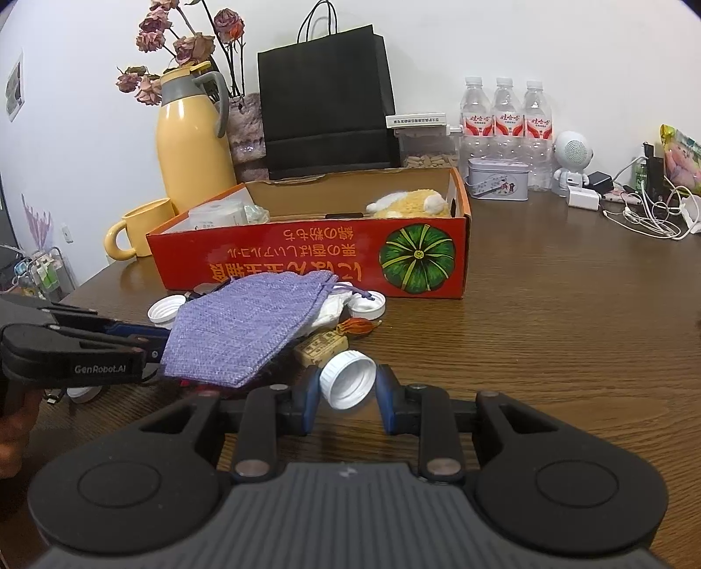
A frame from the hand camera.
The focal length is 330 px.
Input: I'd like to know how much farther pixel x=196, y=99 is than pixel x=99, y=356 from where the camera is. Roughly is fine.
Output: About 335 mm
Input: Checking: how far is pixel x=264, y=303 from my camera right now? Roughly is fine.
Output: About 221 mm
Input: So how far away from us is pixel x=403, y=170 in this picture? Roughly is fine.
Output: About 424 mm
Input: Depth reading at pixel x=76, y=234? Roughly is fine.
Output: About 1149 mm
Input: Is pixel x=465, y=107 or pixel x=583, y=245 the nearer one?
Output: Pixel x=583, y=245
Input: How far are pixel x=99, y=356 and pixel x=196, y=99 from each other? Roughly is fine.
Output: About 524 mm
